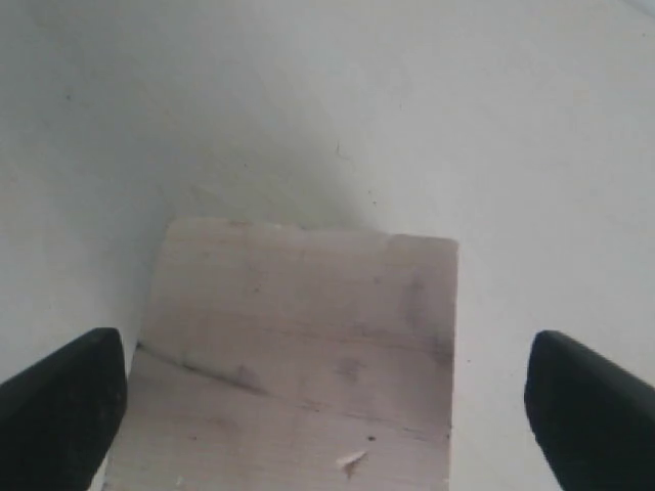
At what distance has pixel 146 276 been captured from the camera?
216 millimetres

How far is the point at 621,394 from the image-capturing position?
3.46 inches

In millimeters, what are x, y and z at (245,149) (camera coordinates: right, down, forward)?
(-37, -35, 233)

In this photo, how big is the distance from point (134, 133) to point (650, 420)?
0.23 metres

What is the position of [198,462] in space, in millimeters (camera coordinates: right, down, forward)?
(-28, 52, 113)

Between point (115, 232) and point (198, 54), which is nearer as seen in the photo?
point (115, 232)

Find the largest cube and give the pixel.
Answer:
[298, 349]

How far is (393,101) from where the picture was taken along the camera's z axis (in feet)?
0.78

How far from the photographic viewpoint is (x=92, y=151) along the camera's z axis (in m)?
0.24

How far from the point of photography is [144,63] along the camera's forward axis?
25.3cm

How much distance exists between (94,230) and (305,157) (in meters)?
0.10

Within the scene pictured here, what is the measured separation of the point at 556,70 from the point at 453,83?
0.05m

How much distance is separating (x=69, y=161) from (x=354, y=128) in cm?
13.4

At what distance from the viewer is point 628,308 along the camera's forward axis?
20.4 cm

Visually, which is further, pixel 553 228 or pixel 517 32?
pixel 517 32

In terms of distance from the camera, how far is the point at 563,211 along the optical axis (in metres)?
0.22

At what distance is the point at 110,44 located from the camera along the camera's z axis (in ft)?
0.85

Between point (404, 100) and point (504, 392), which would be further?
point (404, 100)
